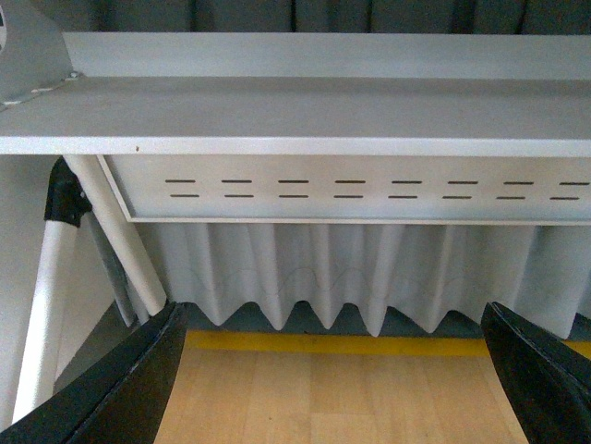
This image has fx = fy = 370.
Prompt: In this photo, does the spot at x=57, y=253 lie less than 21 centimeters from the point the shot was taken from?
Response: no

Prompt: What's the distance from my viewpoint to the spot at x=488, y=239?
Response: about 69 centimeters

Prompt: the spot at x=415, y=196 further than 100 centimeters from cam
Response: no

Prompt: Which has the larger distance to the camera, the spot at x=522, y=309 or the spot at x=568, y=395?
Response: the spot at x=522, y=309

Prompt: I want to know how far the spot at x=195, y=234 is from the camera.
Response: about 70 centimeters

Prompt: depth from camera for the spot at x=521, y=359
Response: about 8 centimeters

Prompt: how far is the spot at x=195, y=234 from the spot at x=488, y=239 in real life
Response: about 55 centimeters

